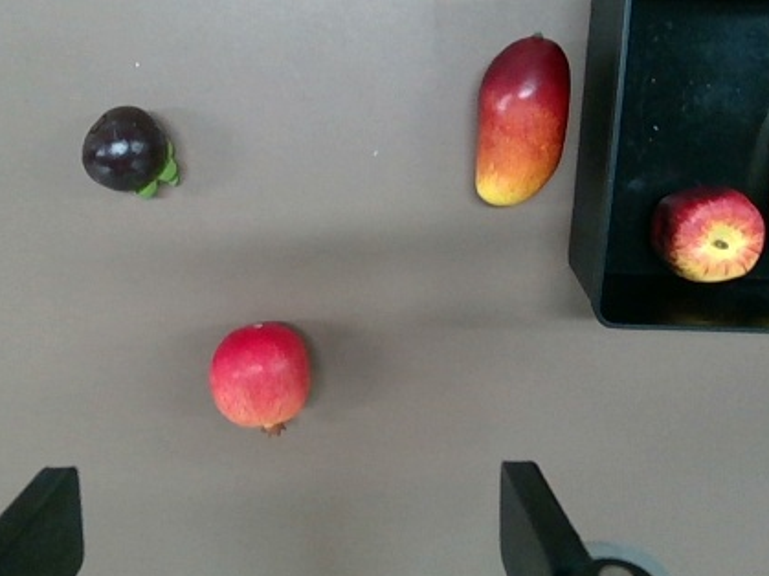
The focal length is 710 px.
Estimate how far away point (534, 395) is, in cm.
58.6
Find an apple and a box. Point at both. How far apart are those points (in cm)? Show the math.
Apple: at (707, 226), depth ~ 49.1 cm
Box: at (707, 39), depth ~ 52.7 cm
Difference across the image ~ 14.0 cm
Depth difference = 52.7 - 49.1 = 3.6 cm
Total distance = sqrt(difference across the image**2 + depth difference**2) = sqrt(14.0**2 + 3.6**2) = 14.5 cm
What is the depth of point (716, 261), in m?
0.49
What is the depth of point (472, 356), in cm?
58.0
